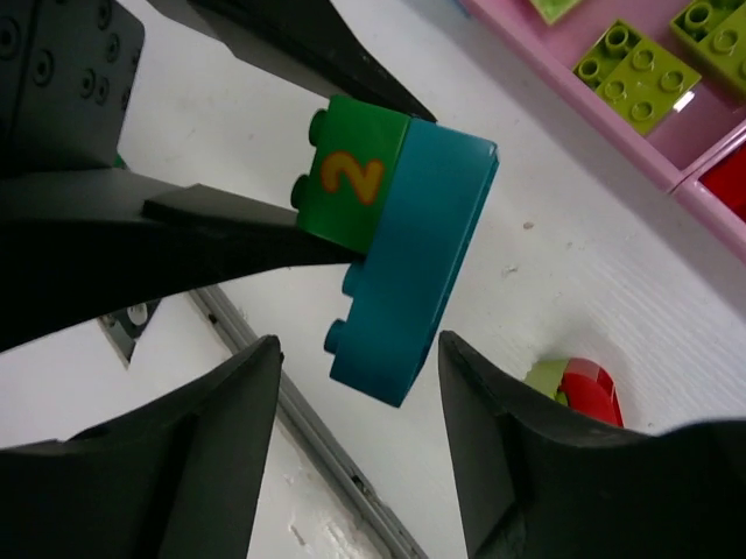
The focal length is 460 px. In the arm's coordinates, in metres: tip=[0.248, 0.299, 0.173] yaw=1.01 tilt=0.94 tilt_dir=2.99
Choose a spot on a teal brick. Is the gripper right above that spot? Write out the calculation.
Teal brick: at (408, 268)
Going straight down, the gripper lands at: (485, 304)
Offset right in the picture ≈ 0.032 m, after correcting for the viewing angle (in raw pixels, the point is left of the landing spot)
Offset up in the picture ≈ 0.024 m
Picture right, in the arm's axes = (cos(yaw), sin(yaw)) = (cos(1.01), sin(1.01)) = (0.532, 0.847)
Picture up, in the arm's axes = (-sin(yaw), cos(yaw)) = (-0.847, 0.532)
Move = offset right * picture right + offset up * picture up = 0.032 * (0.532, 0.847) + 0.024 * (-0.847, 0.532) = (-0.003, 0.040) m
Goal = tip + move = (0.248, 0.299) + (-0.003, 0.040) = (0.245, 0.339) m
Length of the move = sqrt((-0.003)^2 + 0.040^2) = 0.040 m
Lined up (within 0.02 m)? 0.040 >= 0.02, so no
